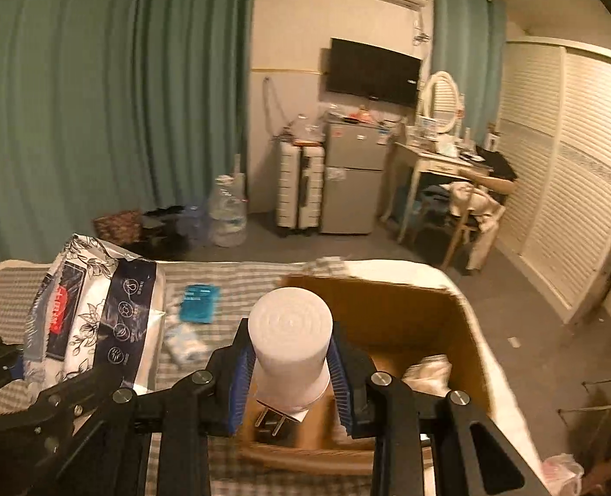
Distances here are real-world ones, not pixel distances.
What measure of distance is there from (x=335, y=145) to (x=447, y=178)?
82.4cm

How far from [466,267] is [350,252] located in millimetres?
881

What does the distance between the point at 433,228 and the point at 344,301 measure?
175.3 centimetres

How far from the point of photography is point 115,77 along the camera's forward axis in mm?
1201

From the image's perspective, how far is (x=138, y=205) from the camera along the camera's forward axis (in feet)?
6.07

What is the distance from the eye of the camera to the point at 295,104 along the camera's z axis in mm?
1738

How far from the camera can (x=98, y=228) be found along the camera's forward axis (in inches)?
52.10

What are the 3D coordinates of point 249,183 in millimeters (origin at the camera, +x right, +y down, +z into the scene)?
(-425, -499, 2005)

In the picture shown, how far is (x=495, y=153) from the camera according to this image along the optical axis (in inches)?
72.20

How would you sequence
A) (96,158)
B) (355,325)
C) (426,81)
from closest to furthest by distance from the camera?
(355,325), (96,158), (426,81)

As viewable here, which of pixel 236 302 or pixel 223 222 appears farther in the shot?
pixel 223 222

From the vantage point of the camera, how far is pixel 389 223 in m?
2.15

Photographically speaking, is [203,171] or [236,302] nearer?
[236,302]

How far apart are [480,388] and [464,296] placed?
1.45 m

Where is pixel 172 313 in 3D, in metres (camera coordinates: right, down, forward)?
(-0.243, 0.120, 0.441)

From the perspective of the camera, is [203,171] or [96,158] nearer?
[96,158]

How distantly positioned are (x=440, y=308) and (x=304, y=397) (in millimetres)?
309

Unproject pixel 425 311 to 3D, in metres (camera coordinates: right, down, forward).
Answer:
(0.177, 0.091, 0.362)

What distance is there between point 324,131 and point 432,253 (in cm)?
114.1

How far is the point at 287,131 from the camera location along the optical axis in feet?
5.72

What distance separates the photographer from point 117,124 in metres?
1.37

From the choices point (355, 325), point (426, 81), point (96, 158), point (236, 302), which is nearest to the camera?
point (355, 325)

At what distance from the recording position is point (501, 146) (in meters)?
1.86
